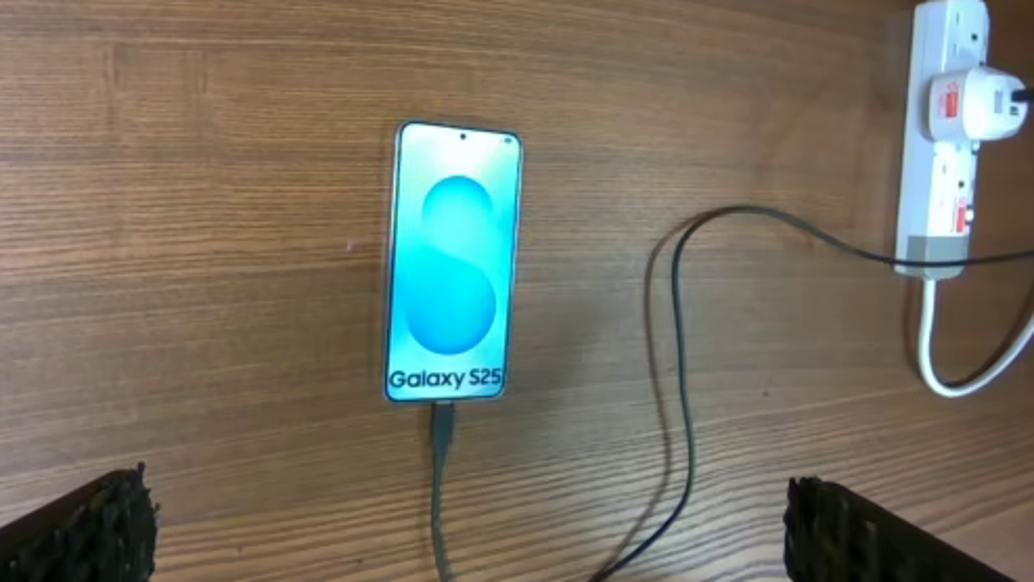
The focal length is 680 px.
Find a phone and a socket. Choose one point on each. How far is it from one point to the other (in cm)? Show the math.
Phone: at (461, 164), depth ≈ 35.6 cm
Socket: at (934, 220), depth ≈ 50.1 cm
Offset across the image ≈ 34.8 cm
Depth offset = 50.1 − 35.6 = 14.5 cm
Straight-line distance = √(offset across the image² + depth offset²) = √(34.8² + 14.5²) = 37.7 cm
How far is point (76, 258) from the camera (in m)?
0.295
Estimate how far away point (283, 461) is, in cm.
34.2
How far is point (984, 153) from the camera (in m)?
0.558
